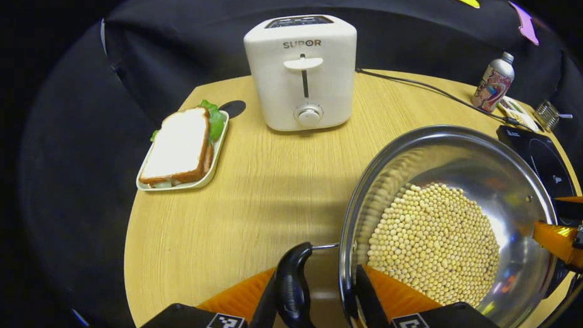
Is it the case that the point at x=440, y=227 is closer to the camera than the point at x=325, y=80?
yes
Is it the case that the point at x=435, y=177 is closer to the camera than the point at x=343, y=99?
yes
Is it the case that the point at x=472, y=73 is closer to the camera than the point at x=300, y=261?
no
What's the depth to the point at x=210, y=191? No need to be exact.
Maybe 22 centimetres.
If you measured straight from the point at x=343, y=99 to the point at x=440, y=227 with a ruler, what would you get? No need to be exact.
It's about 19 centimetres.
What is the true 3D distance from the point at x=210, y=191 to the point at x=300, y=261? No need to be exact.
Around 15 centimetres, point to point.
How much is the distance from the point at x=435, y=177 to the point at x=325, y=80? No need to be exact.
Somewhere around 16 centimetres.
